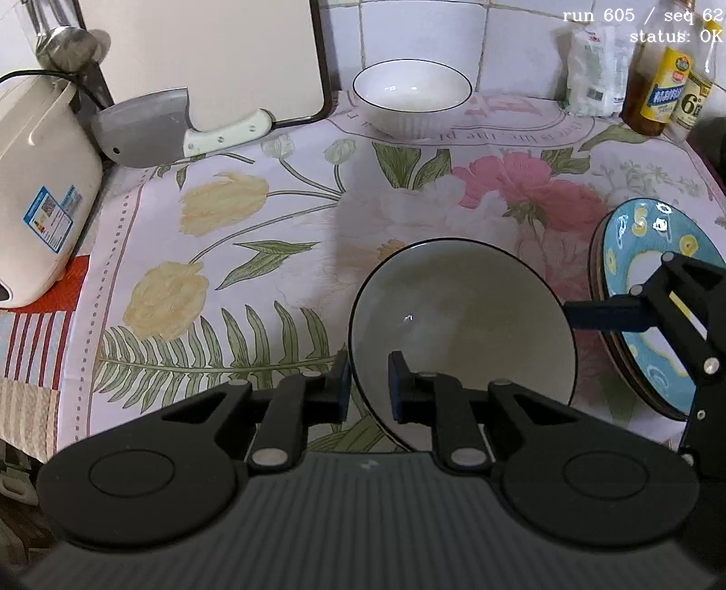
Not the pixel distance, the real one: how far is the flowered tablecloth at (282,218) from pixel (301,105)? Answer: 15.1 centimeters
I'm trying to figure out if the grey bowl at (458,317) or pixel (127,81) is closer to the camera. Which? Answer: the grey bowl at (458,317)
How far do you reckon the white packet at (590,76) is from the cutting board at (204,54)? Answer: 47.0 centimeters
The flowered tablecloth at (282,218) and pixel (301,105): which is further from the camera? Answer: pixel (301,105)
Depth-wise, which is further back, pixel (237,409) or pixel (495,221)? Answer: pixel (495,221)
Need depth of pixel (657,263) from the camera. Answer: 22.3 centimeters
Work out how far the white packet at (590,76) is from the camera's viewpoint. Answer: 31.1 centimeters
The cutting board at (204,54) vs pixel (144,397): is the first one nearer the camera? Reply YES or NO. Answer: NO
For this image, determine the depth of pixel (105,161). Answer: 35.8 centimeters
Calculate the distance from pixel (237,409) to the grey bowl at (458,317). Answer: 12.7 centimeters
